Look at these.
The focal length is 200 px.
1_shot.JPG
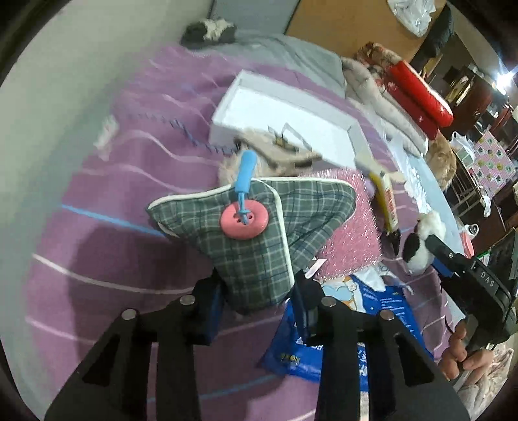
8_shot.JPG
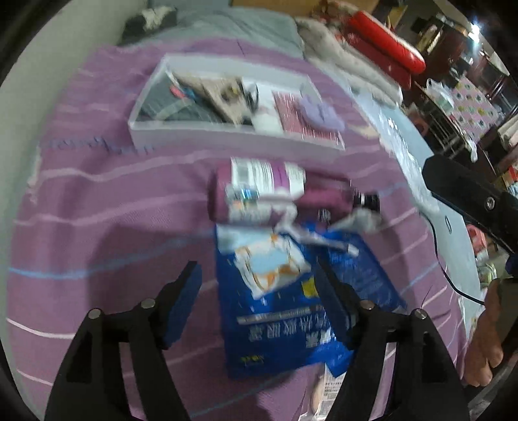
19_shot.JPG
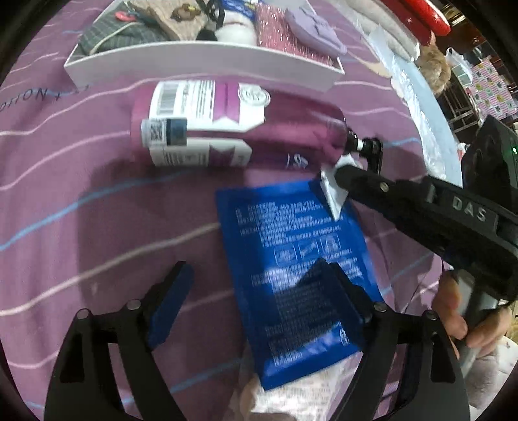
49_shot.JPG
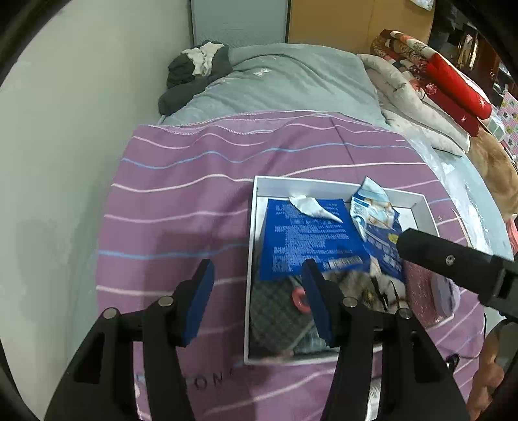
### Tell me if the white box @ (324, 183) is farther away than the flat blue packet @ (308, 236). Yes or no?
Yes

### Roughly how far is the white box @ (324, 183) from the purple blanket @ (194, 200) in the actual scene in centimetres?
15.1

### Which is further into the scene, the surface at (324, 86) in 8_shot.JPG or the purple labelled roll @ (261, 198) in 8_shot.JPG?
surface at (324, 86) in 8_shot.JPG

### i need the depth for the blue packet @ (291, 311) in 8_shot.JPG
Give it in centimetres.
13.3

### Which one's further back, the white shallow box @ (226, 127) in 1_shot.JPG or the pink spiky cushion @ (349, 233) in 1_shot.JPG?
white shallow box

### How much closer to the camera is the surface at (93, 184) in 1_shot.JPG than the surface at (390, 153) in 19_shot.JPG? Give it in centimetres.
4.8

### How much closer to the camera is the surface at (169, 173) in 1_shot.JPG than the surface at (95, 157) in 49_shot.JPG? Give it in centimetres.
10.6

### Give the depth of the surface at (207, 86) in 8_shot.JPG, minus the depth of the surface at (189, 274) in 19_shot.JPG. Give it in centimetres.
9.9

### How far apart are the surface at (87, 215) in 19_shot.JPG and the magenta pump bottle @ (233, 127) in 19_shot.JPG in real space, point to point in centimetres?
10.5

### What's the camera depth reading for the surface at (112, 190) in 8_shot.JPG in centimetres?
14.6

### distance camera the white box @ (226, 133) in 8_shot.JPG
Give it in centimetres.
20.1

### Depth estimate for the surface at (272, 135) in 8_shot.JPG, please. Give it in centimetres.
21.1

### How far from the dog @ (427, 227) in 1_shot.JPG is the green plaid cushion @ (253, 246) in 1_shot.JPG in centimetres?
21.1

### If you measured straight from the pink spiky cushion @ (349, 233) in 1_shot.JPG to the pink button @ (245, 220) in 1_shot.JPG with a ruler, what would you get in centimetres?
10.9

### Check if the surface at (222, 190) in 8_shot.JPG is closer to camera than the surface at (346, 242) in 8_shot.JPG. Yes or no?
Yes

